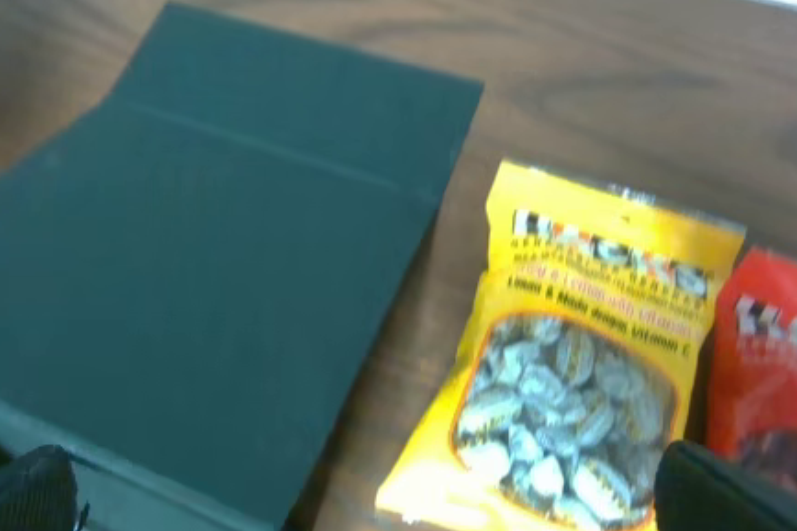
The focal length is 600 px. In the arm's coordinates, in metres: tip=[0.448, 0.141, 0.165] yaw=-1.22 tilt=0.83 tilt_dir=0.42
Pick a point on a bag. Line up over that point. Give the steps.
Bag: pixel (555, 416)
Where the gripper would land: (388, 512)
Gap right in the picture ≈ 0.067 m
Gap up in the picture ≈ 0.035 m
Picture right, in the arm's axes = (cos(yaw), sin(yaw)) = (cos(-1.22), sin(-1.22)) = (0.344, -0.939)
Picture up, in the arm's axes = (-sin(yaw), cos(yaw)) = (0.939, 0.344)
Move = gap right · picture right + gap up · picture up = 0.067 · (0.344, -0.939) + 0.035 · (0.939, 0.344) = (0.056, -0.051) m
New position = tip + move = (0.448, 0.141) + (0.056, -0.051) = (0.504, 0.090) m
Length of the move = √(0.056² + (-0.051)²) = 0.076 m
Lined up to begin with (within 0.02 m)? 0.076 ≥ 0.02, so no
